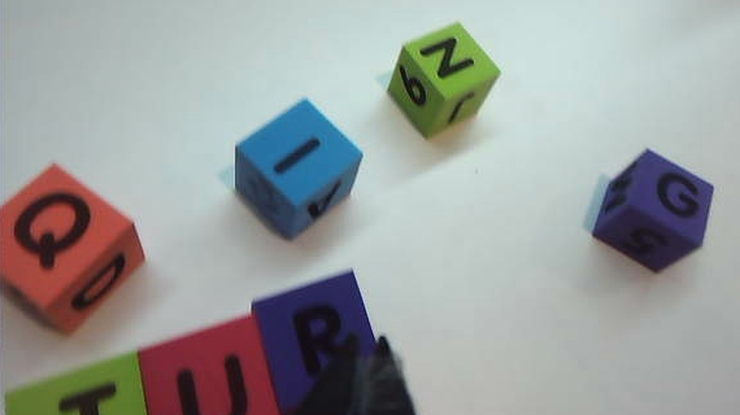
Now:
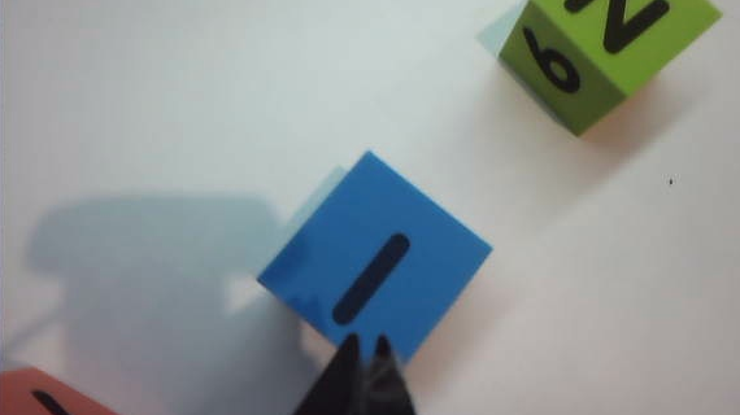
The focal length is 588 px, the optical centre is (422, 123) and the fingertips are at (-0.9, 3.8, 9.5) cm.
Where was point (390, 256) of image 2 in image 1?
[308, 147]
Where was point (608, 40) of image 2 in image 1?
[440, 72]
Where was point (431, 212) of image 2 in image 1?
[334, 131]
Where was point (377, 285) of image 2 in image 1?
[300, 159]
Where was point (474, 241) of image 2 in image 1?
[354, 150]
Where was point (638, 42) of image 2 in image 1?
[456, 75]
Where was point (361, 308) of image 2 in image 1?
[290, 167]
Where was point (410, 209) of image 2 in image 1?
[323, 128]
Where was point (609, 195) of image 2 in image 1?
[440, 173]
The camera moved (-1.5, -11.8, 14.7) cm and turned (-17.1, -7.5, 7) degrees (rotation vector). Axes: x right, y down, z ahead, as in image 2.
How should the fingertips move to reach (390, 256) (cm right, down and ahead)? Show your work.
Same point in image 1: (308, 147)
Lens distortion: small
Corrected for the turn = (308, 147) rotated by (17.1, 7.5, -7) degrees = (377, -21)
Disparity in y = -21 − 256 = -277 px
Pixels from centre = -21 − 123 = -144 px
Depth = (focal length × move down − pixels from centre × move ahead) / disparity = (588 × (-11.8) − (-144) × 14.7) / (-277) = (-6938.4 − (-2116.8)) / (-277) = -4821.6 / (-277) = 17.4 cm
Right of the camera = (x − centre x) × depth / focal length = (390 − 422) × 17.4 / 588 = -0.9 cm
Down from the camera = (y − centre y) × depth / focal length = (256 − 123) × 17.4 / 588 = 3.9 cm
From the fingertips = (right, down, depth) − fingertips = (-0.9, 3.9, 17.4) − (-0.9, 3.8, 9.5) = (0.0, 0.1, 7.9) cm
If I closed now, would that point be between the fingertips? no
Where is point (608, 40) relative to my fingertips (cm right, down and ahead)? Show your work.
Same point in image 1: (440, 72)
Lens distortion: small
Corrected for the turn = (440, 72) rotated by (17.1, 7.5, -7) degrees = (504, -124)
Disparity in y = -124 − 40 = -164 px
Pixels from centre = -124 − 123 = -247 px
Depth = (focal length × move down − pixels from centre × move ahead) / disparity = (588 × (-11.8) − (-247) × 14.7) / (-164) = (-6938.4 − (-3630.9)) / (-164) = -3307.5 / (-164) = 20.2 cm
Right of the camera = (x − centre x) × depth / focal length = (608 − 422) × 20.2 / 588 = 6.4 cm
Down from the camera = (y − centre y) × depth / focal length = (40 − 123) × 20.2 / 588 = -2.9 cm
From the fingertips = (right, down, depth) − fingertips = (6.4, -2.9, 20.2) − (-0.9, 3.8, 9.5) = (7.3, -6.7, 10.7) cm
If I closed now, would that point be between the fingertips? no
